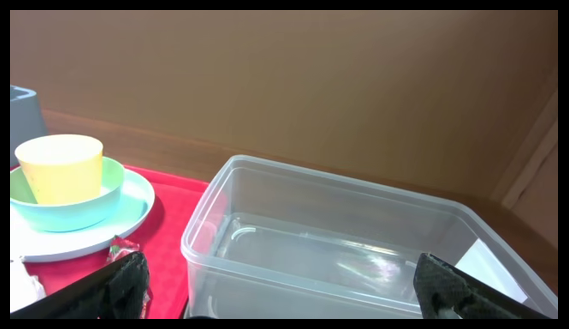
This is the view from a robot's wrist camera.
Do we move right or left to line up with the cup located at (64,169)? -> Left.
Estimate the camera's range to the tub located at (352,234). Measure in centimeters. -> I'd estimate 38.6 centimeters.
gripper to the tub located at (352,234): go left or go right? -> The answer is right.
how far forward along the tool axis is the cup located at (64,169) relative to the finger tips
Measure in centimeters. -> Looks like 18.6 centimeters.
